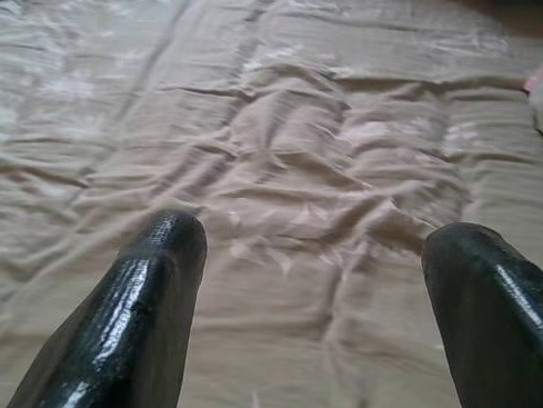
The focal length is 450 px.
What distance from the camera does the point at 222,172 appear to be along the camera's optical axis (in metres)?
0.531

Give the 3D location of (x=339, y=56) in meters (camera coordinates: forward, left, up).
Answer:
(0.737, -0.111, 0.242)

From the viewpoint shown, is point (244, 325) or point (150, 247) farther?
point (244, 325)

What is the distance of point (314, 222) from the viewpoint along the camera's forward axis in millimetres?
473

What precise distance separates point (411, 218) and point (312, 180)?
0.121 m

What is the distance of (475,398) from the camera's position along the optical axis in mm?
78

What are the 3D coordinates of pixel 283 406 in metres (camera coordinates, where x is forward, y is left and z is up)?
(0.337, -0.009, -0.155)

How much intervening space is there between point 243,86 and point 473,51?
0.404 metres

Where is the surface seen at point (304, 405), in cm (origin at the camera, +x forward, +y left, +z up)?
(33.8, -2.5, -15.4)

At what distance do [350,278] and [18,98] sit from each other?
522 mm

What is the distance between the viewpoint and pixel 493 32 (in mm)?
801

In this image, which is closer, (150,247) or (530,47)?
(150,247)

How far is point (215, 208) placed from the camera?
488 millimetres

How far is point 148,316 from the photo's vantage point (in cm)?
6.4

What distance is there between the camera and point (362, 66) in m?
0.717

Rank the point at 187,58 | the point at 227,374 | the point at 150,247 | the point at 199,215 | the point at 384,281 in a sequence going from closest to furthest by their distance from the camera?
the point at 150,247, the point at 227,374, the point at 384,281, the point at 199,215, the point at 187,58

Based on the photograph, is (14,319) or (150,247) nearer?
(150,247)

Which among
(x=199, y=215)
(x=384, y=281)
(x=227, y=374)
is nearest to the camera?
(x=227, y=374)

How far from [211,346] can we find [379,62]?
1.785 feet

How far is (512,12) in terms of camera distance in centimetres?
85.0

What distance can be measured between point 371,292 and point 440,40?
1.831 ft

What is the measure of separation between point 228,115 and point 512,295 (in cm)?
57.5

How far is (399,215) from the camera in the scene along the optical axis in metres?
0.472
